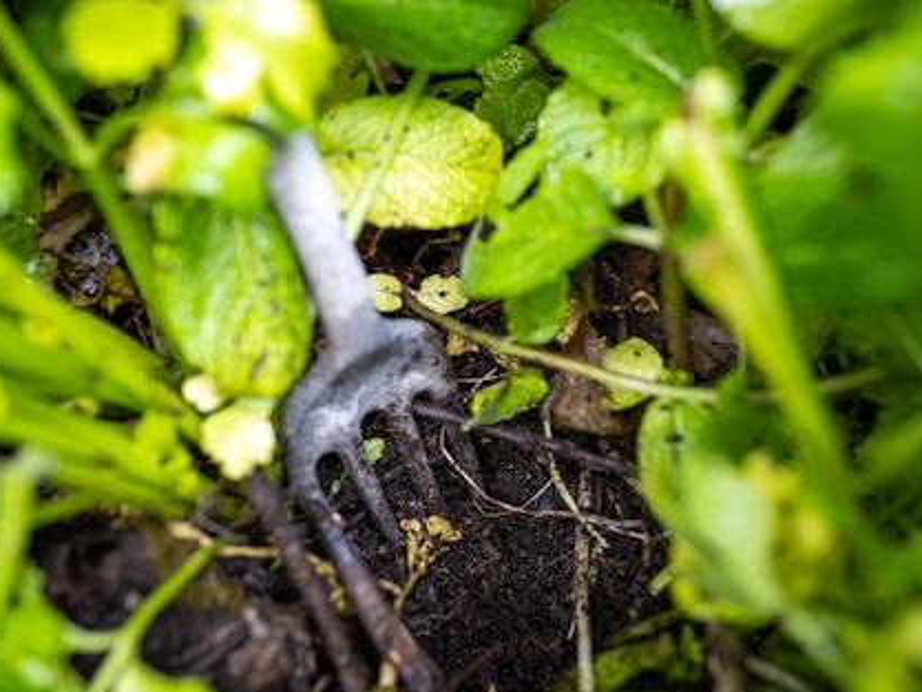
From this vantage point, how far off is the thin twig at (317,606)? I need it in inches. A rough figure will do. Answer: 16 inches
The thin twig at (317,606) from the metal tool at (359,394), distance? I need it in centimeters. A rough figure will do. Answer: 8 centimeters
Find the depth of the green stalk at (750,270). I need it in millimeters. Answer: 303 millimeters
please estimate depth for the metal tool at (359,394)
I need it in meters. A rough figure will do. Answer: 0.44 meters
